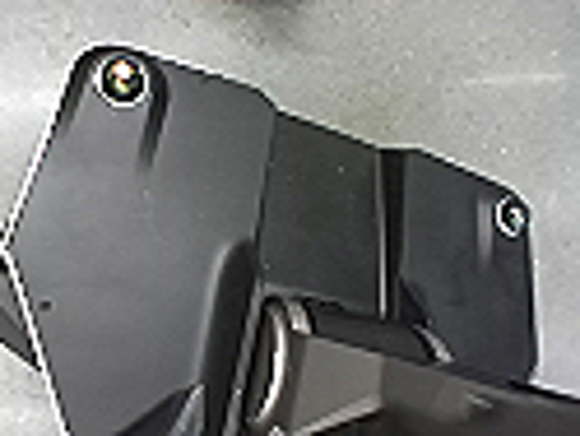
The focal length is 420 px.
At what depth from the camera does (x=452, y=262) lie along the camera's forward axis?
564 mm

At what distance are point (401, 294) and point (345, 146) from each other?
21.5 centimetres

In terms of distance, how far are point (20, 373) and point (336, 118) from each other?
2.427 feet

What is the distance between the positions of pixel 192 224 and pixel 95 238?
3.62 inches

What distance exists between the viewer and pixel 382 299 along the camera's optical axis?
53.0 centimetres

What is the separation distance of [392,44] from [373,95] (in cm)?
13.6

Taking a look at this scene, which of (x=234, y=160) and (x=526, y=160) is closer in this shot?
(x=234, y=160)

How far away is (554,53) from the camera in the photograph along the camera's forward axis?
1.175 metres

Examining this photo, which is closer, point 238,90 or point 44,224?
point 44,224

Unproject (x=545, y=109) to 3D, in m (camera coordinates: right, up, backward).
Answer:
(0.656, 0.282, -1.139)

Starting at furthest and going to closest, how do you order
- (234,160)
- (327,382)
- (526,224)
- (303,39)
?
(303,39)
(526,224)
(234,160)
(327,382)

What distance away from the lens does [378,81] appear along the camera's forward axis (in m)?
0.951

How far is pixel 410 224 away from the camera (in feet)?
1.802

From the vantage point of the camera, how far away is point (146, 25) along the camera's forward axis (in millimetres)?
761

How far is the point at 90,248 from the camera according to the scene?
14.75 inches

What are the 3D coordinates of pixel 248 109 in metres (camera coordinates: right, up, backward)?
(-0.048, 0.125, -0.479)

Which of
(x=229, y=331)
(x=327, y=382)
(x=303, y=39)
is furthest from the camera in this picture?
(x=303, y=39)

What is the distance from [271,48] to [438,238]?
524 mm

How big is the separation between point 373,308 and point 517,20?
99.3cm

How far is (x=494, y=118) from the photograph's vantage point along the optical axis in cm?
106.5

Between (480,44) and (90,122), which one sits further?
(480,44)

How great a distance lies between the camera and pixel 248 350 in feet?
1.228

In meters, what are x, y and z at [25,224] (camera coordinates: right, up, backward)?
(-0.234, -0.006, -0.357)
